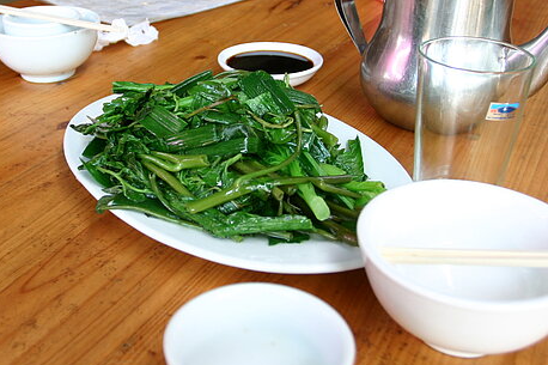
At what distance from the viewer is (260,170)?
2.06 ft

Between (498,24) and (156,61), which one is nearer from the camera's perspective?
(498,24)

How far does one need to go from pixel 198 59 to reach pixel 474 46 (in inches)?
18.2

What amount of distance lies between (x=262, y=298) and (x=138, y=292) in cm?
15

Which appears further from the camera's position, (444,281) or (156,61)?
(156,61)

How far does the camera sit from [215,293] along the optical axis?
46 cm

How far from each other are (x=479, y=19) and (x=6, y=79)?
0.66 metres

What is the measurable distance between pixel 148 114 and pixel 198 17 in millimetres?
622

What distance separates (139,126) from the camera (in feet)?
2.19

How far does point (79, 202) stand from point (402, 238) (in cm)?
33

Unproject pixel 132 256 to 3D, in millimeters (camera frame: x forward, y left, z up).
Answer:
(612, 130, -68)

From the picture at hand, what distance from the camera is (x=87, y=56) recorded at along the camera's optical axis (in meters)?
0.99

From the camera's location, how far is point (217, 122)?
2.19 ft

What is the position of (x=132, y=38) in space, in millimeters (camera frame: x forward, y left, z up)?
(1095, 236, 239)

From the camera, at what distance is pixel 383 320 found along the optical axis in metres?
0.56

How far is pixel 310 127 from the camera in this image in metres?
0.69

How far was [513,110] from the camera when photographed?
67 centimetres

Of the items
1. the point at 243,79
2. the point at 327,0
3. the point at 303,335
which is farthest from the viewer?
the point at 327,0

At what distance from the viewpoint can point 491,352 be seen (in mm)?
485

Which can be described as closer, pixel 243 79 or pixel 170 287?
pixel 170 287

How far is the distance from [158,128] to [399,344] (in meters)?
0.30

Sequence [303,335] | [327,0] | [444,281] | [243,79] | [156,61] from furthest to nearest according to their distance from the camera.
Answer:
[327,0] → [156,61] → [243,79] → [444,281] → [303,335]

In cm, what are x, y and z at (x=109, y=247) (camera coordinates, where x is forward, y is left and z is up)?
(62, 15, -6)
